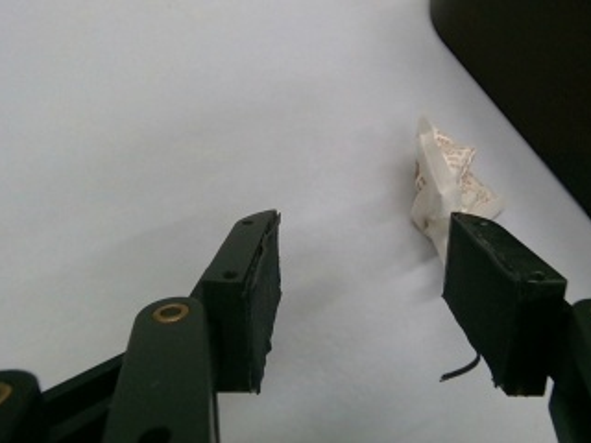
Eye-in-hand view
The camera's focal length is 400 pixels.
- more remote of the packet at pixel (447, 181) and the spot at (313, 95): the spot at (313, 95)
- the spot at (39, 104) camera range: 16.5 cm
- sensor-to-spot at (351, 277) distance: 14.2 cm
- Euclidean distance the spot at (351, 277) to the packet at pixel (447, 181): 4.9 cm
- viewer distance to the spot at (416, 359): 13.2 cm
